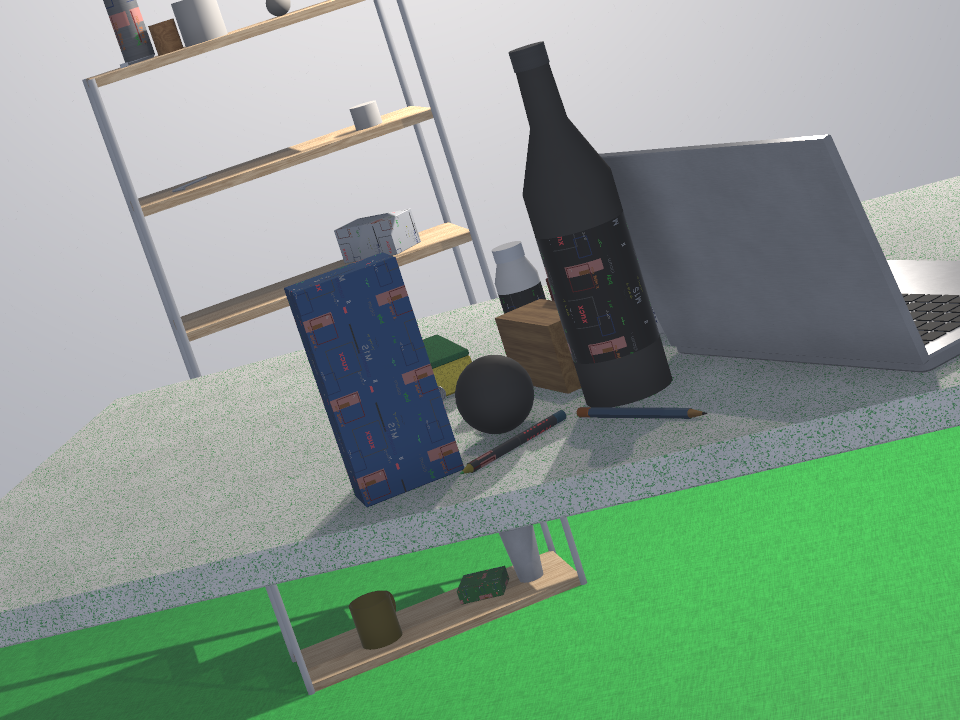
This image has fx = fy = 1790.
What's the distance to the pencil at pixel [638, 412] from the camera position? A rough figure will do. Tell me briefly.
It's 143cm away.
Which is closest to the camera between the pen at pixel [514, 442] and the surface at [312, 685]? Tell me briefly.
the pen at pixel [514, 442]
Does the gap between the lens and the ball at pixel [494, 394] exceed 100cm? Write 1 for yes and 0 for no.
1
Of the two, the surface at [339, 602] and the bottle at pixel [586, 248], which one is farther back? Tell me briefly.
the surface at [339, 602]
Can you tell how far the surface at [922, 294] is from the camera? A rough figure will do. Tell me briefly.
I'd say 147cm.
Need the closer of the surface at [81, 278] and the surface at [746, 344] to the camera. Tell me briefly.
The surface at [746, 344] is the nearer one.
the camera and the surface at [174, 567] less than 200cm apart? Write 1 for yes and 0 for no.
1
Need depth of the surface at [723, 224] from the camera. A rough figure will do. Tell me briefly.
It's about 141cm away.
